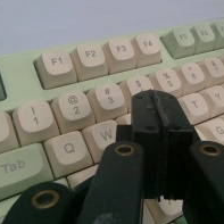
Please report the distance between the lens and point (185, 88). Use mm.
146
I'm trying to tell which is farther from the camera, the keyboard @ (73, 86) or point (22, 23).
point (22, 23)
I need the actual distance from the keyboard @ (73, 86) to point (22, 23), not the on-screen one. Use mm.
96
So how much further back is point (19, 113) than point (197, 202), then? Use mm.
44
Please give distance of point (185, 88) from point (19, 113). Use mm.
93
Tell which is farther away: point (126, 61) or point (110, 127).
point (126, 61)
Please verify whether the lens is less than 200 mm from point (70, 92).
yes
